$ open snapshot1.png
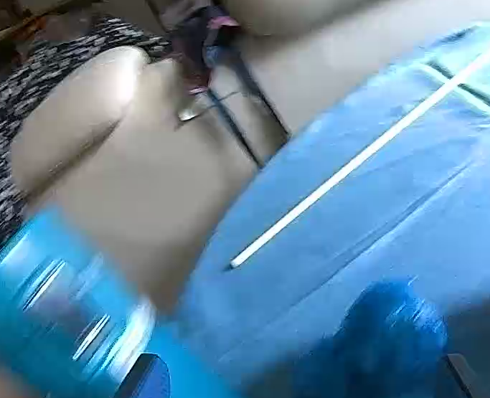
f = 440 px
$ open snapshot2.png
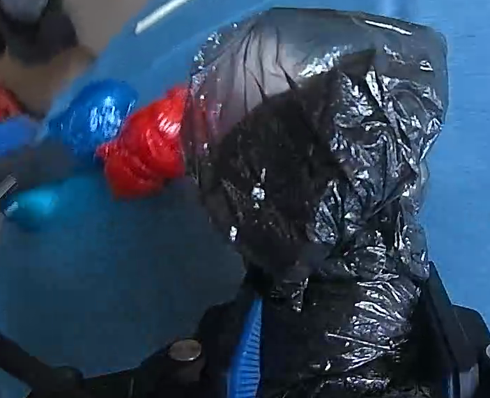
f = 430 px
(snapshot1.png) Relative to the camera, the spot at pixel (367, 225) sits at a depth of 40.0 cm.
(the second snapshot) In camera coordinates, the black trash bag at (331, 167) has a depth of 8.6 cm.
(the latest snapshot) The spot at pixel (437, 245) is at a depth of 16.1 cm.
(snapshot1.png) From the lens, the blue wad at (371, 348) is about 23.7 cm away.
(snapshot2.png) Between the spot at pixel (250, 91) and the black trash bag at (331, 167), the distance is 2.4 cm.
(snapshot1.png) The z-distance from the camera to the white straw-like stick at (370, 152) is 49.8 cm.
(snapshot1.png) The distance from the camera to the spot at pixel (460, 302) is 28.1 cm.
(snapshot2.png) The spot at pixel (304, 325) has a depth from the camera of 9.7 cm.
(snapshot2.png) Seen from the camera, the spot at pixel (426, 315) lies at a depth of 9.0 cm.
